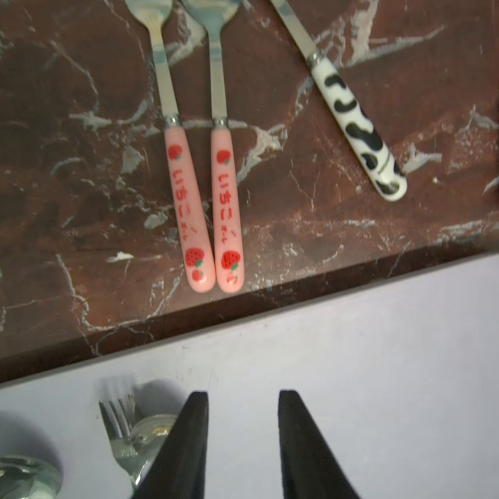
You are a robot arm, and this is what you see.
Q: would 5 cm of forward travel leave the gripper short of the spoon at (7, 476)
A: no
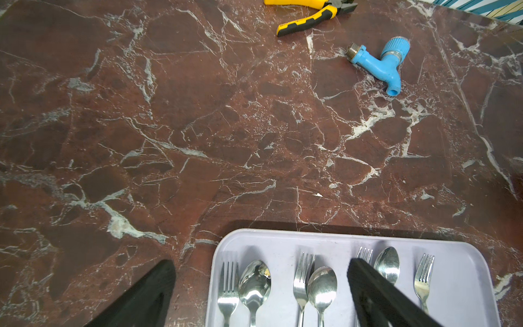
Q: would 80 cm of forward travel leave the gripper short of the pliers at (300, 24)
A: no
